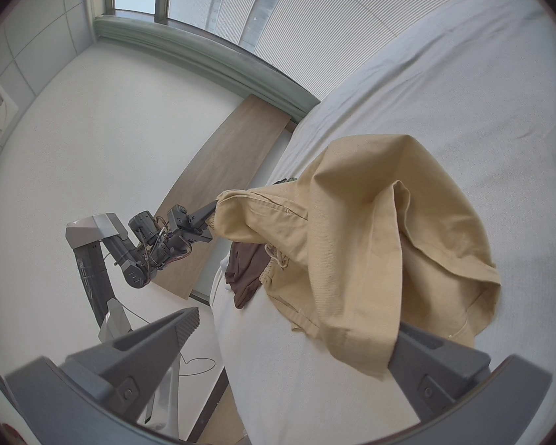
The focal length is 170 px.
The straight-line distance between the surface at (308, 126) and the surface at (409, 104) is 30.0 in.
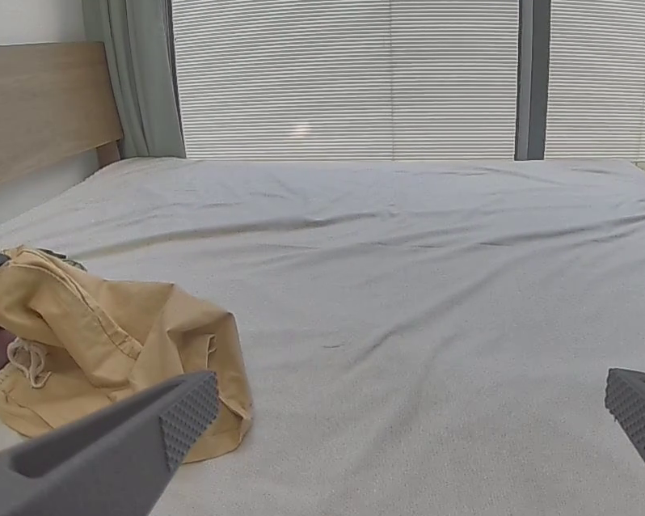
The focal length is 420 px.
The straight-line distance between the surface at (229, 107) and the surface at (207, 275) is 40.6 in.
